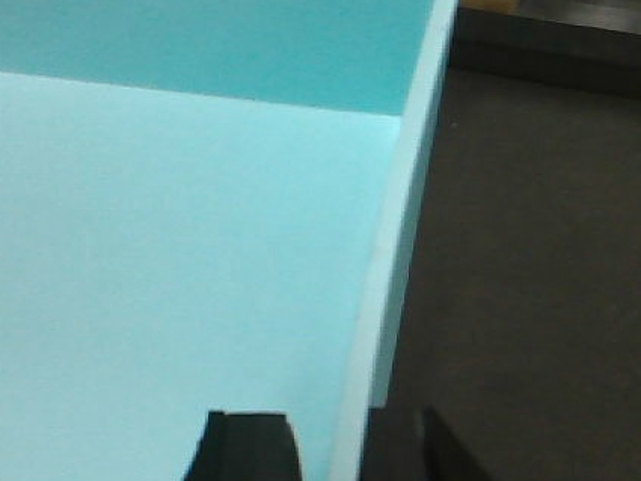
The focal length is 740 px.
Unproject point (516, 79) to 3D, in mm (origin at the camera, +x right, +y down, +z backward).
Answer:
(207, -170, -795)

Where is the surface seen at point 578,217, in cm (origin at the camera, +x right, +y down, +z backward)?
(25.0, -2.2, -73.0)

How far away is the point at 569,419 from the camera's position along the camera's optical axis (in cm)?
55.8

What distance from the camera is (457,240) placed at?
2.329 feet

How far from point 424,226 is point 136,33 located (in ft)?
1.629

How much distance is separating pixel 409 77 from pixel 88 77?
112mm

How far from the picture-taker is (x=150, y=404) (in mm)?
217

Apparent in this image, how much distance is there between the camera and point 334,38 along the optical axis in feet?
0.815

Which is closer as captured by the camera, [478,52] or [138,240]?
[138,240]

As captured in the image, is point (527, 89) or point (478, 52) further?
point (478, 52)

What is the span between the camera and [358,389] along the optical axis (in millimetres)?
116

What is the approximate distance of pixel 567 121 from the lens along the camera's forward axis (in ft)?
2.615

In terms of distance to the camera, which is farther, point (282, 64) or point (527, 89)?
point (527, 89)

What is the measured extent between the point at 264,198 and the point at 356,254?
0.115ft

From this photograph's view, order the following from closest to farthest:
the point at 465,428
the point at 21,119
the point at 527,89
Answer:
1. the point at 21,119
2. the point at 465,428
3. the point at 527,89

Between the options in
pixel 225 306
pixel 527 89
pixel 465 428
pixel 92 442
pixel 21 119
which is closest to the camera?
pixel 92 442

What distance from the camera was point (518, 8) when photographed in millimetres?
960

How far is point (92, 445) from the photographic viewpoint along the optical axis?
0.210 meters

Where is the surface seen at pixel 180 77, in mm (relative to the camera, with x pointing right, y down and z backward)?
(-49, -57, -260)

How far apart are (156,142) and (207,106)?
2.3cm

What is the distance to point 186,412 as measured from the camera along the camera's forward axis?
0.708 ft

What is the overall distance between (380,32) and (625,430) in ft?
1.383

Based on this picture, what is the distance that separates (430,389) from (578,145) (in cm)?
36.9
